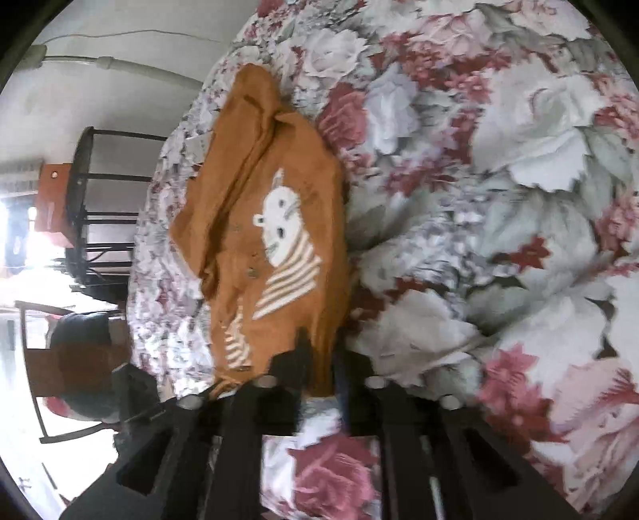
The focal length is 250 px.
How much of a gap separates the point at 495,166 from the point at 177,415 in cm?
17.5

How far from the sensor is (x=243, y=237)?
0.912 ft

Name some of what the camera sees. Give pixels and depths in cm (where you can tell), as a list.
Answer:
- cardigan [287,168]: 21.2 cm
- floral bedspread [499,200]: 8.6 cm
- black metal rack [78,189]
- wooden chair [60,359]

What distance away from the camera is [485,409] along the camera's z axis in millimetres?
65

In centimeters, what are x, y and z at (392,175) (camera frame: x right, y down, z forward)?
(4.5, -6.1, 14.1)

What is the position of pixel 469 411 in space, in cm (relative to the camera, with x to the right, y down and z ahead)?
(5.0, 4.7, 6.2)

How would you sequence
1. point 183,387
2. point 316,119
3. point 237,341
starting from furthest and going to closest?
point 183,387
point 237,341
point 316,119

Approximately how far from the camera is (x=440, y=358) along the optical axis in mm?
100

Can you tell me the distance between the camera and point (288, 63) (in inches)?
8.59

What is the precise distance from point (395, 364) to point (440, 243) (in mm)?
64

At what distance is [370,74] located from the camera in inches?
5.81

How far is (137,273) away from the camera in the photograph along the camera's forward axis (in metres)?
0.63

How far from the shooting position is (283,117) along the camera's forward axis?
0.20 metres

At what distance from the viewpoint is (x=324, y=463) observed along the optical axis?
98mm

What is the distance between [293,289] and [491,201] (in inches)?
5.96

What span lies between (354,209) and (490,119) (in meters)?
0.10

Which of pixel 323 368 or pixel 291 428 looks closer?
pixel 291 428

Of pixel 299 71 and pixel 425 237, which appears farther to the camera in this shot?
pixel 299 71
